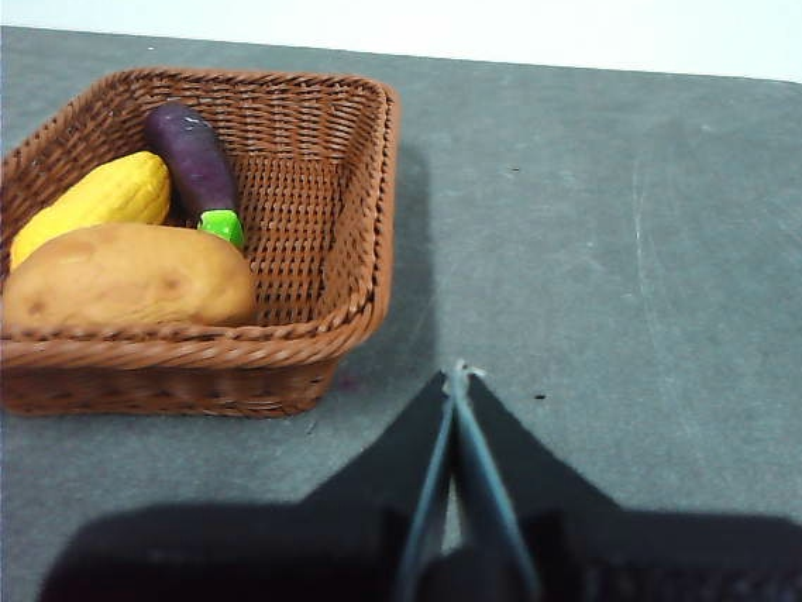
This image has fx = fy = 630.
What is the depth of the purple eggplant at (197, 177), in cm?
34.8
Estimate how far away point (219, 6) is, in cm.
68.6
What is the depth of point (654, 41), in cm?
70.6
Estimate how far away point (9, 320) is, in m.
0.23
